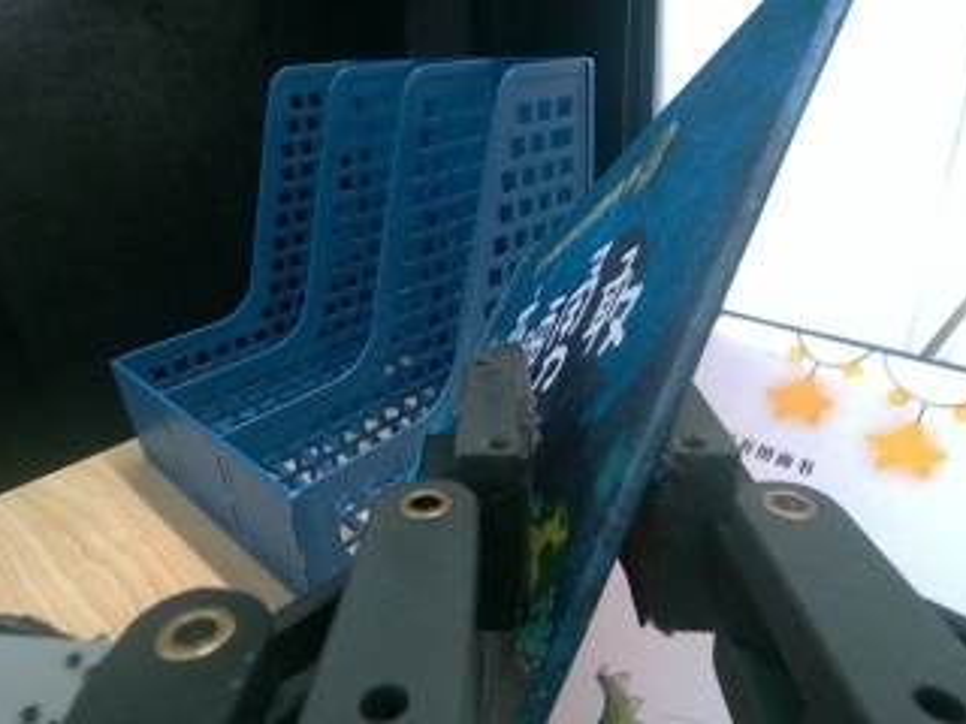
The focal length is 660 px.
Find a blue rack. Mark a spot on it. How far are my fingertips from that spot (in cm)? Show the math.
Where the fingertips would meet: pixel (563, 399), depth ≈ 11.2 cm
Blue rack: pixel (360, 363), depth ≈ 44.6 cm
Ahead = object depth - fingertip depth = 44.6 - 11.2 = 33.4 cm
Right of the fingertips ≈ -11.1 cm
Down from the fingertips ≈ -0.5 cm
Distance = sqrt(ahead^2 + right^2 + down^2) = sqrt(33.4^2 + (-11.1)^2 + (-0.5)^2) = 35.2 cm
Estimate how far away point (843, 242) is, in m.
1.614
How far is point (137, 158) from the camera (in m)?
1.116
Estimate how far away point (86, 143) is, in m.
1.061
